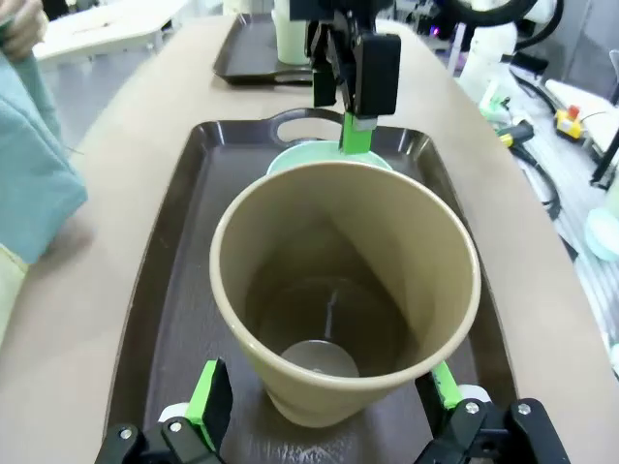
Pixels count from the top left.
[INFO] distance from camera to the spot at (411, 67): 24.2 in
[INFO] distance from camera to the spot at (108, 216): 12.9 in
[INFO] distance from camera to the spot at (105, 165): 15.0 in
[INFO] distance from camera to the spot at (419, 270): 5.1 in
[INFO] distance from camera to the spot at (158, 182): 14.3 in
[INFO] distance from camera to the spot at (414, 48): 27.3 in
